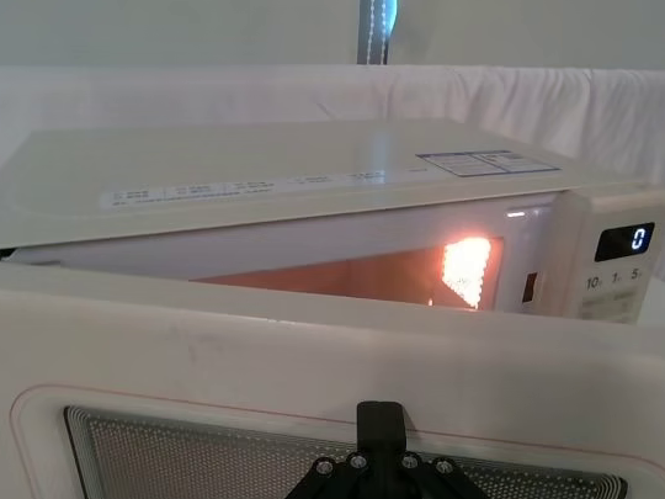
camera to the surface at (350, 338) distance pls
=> 16.7 cm
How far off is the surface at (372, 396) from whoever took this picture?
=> 17.1 cm
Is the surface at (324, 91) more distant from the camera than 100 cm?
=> no
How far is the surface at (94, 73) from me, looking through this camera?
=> 49.2 cm
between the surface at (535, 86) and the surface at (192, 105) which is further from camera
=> the surface at (535, 86)
